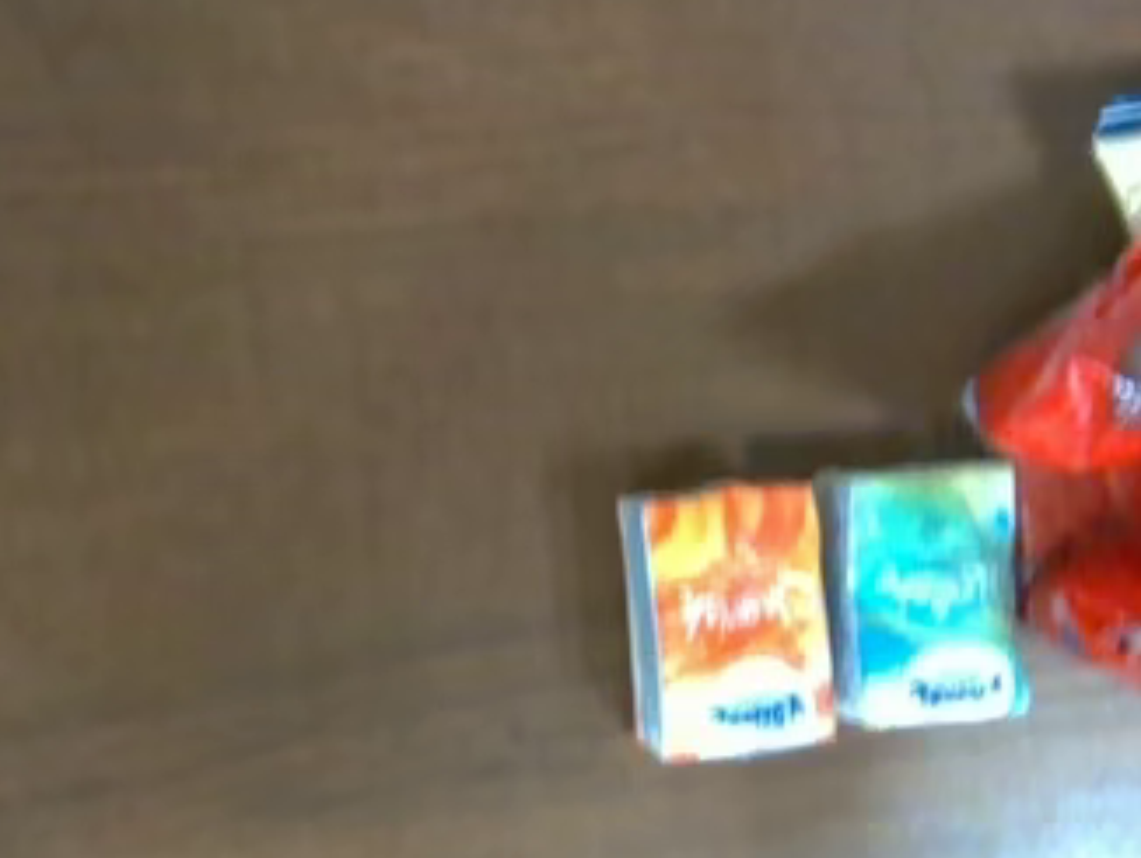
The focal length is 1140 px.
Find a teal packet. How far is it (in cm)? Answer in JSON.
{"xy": [922, 590], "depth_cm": 32.7}
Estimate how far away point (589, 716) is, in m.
0.349
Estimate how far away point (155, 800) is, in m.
0.337
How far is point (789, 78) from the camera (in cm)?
35.0
